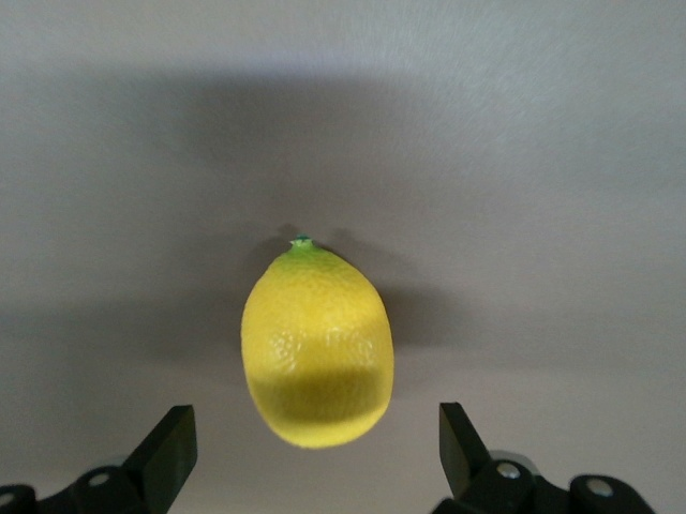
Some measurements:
the lemon at (317, 359) depth: 0.16 m.
depth of point (538, 429): 0.24 m.
depth reading for point (265, 332): 0.17 m.
